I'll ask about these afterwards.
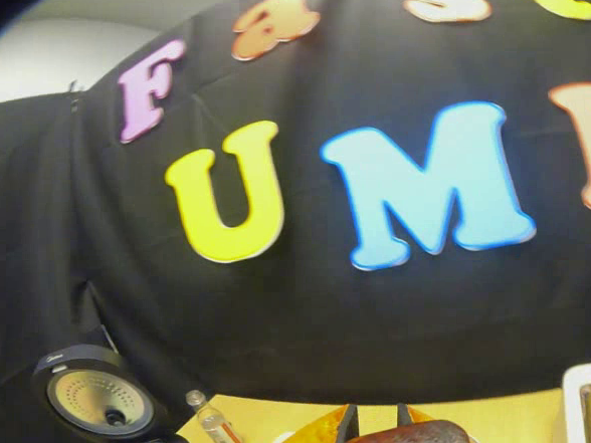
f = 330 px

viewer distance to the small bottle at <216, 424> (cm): 51.0
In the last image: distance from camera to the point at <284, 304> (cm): 66.2
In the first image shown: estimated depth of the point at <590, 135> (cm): 40.4
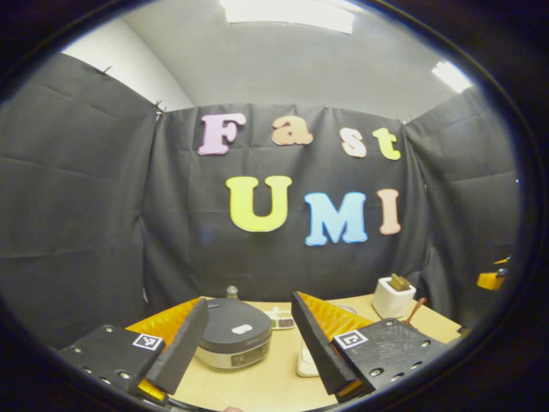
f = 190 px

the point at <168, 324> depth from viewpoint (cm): 7.9
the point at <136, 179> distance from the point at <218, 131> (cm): 62.8
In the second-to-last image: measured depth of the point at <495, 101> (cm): 47.6
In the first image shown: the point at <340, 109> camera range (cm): 58.4
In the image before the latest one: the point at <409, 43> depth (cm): 53.4
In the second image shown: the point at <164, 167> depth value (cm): 97.2
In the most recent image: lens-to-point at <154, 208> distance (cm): 91.6
